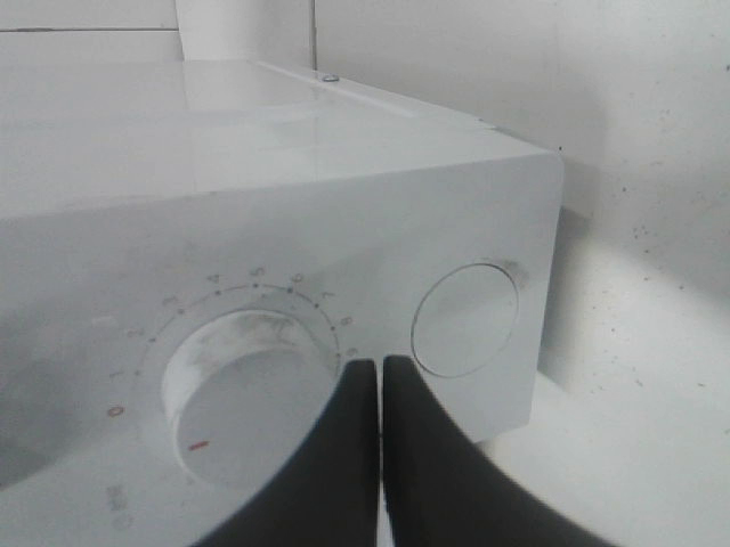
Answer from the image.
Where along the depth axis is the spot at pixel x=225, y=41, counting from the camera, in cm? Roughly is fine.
56 centimetres

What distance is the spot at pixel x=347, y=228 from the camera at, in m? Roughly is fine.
0.13 metres

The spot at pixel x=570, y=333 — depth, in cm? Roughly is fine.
18 centimetres

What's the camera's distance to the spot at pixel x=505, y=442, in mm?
216 millimetres

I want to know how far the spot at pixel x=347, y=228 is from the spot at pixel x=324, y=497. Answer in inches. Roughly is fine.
3 inches

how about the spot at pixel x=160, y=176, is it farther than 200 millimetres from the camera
No

